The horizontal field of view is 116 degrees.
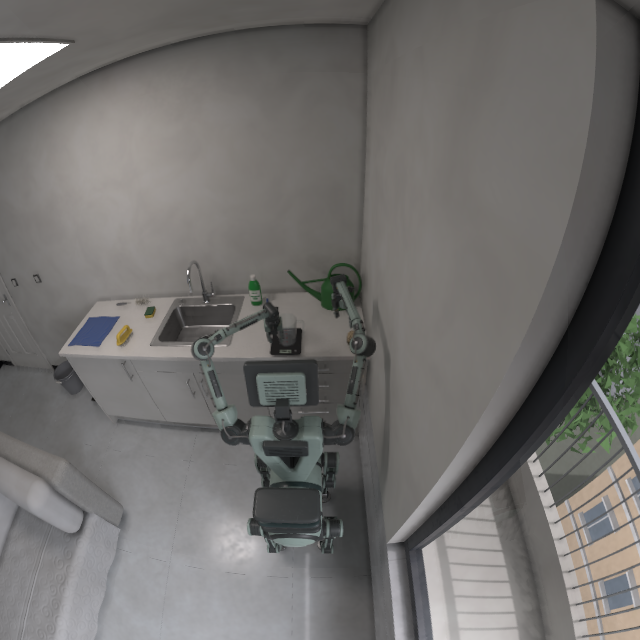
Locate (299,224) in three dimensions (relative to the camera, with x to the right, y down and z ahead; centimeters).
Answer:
(-12.5, -58.1, 186.1)

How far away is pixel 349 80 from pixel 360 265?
1.159 metres

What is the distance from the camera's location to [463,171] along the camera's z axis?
51.0 cm

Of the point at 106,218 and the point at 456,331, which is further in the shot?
the point at 106,218

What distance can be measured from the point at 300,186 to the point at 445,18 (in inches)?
53.61

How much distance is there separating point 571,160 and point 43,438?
11.969ft

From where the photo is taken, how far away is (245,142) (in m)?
1.534

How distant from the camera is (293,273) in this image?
2077 mm

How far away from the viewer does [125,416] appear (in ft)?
7.111

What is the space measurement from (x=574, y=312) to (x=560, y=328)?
0.104 ft

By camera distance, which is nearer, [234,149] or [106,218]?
[234,149]

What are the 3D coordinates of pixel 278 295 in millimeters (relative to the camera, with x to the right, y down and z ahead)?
(-282, -167, 2133)

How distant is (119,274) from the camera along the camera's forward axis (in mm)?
2028

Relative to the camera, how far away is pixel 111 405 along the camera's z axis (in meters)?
2.081

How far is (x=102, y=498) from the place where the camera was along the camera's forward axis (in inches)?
56.51

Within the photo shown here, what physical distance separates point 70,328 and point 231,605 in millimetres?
2673

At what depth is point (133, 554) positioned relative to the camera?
1438 millimetres

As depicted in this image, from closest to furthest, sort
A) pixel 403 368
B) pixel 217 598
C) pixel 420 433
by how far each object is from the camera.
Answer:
pixel 420 433, pixel 403 368, pixel 217 598

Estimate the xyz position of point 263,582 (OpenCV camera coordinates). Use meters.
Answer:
(-0.338, 1.571, 1.412)

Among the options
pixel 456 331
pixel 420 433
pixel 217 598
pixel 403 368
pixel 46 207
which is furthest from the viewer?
pixel 46 207

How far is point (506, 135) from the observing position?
0.350 metres

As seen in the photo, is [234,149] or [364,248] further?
[364,248]

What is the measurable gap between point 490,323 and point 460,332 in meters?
0.121
